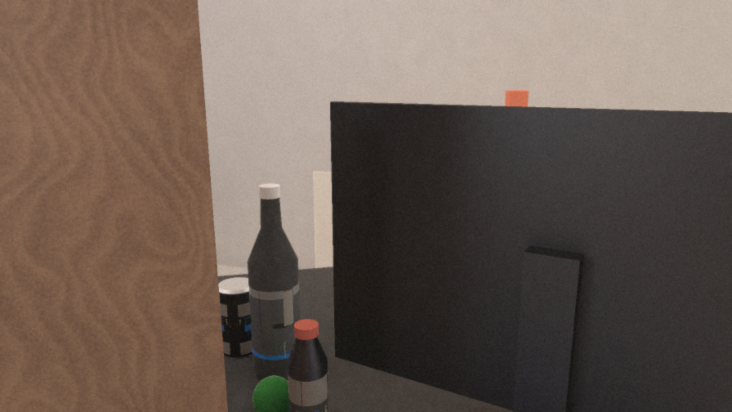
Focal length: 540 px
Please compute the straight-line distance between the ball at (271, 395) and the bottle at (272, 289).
148 millimetres.
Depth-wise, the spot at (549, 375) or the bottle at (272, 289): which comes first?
The spot at (549, 375).
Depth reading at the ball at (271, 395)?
721 millimetres.
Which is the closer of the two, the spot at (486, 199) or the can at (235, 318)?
The spot at (486, 199).
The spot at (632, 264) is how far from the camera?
538 millimetres.
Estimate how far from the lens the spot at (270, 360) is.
822 millimetres.
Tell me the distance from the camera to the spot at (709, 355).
520 millimetres.
